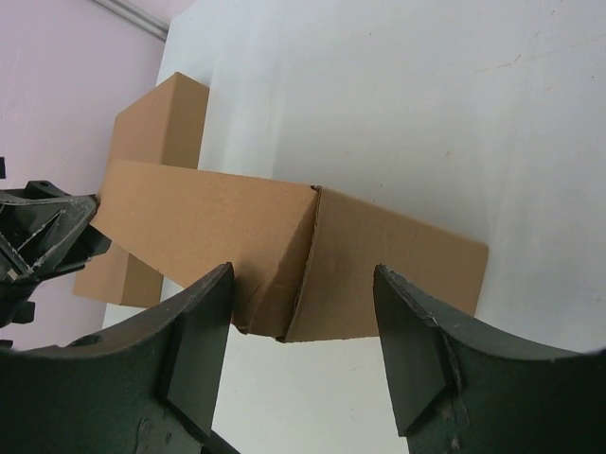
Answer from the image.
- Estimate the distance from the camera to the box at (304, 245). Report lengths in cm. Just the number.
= 14.0
